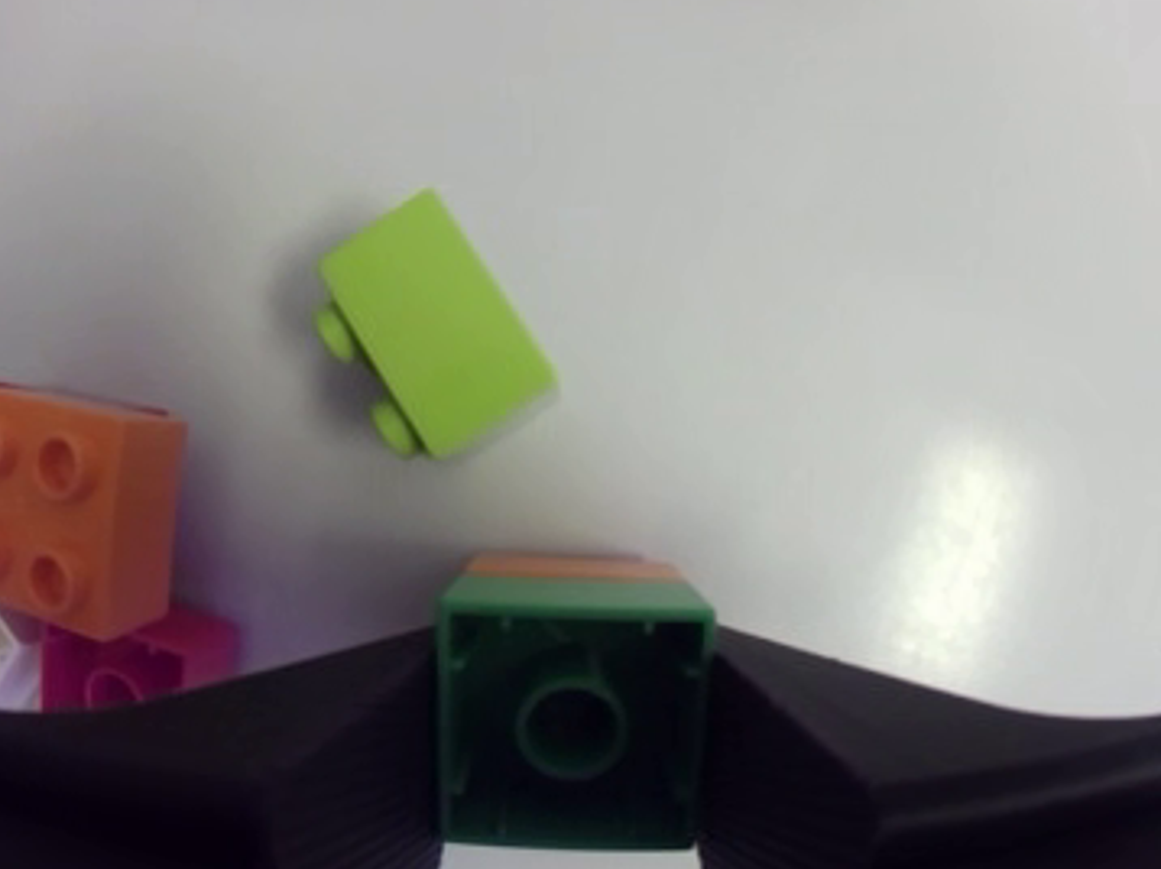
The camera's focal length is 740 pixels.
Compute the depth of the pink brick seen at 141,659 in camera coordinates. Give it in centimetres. 10 centimetres
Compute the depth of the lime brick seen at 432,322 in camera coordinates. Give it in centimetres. 9 centimetres
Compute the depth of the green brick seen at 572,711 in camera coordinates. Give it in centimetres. 9 centimetres
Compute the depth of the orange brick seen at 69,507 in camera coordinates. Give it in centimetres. 8 centimetres
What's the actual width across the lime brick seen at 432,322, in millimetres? 19 millimetres
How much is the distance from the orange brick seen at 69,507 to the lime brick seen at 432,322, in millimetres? 57 millimetres
